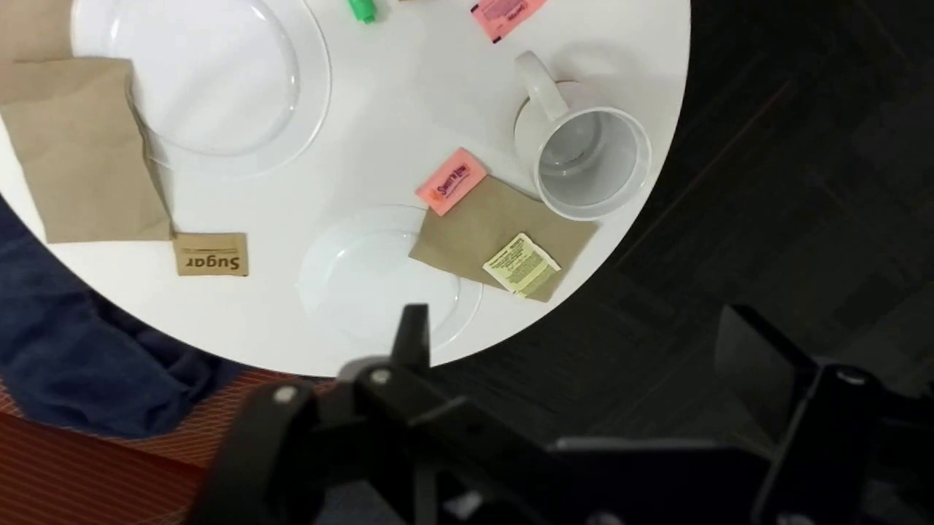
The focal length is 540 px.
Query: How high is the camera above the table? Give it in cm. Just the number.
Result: 47
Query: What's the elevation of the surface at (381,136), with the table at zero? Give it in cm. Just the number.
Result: 0
